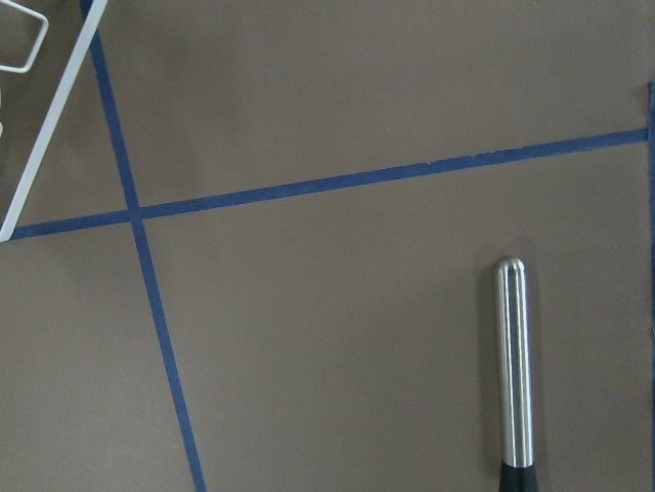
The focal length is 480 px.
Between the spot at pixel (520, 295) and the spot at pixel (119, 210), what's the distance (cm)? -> It comes to 32.4 centimetres.
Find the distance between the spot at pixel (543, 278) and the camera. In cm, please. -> Maybe 37.6 centimetres.
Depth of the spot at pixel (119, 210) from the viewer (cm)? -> About 38.1 centimetres.
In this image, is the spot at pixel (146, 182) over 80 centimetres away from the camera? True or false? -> False
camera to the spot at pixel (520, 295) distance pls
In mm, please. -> 370 millimetres.
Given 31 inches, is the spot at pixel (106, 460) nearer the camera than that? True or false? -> True
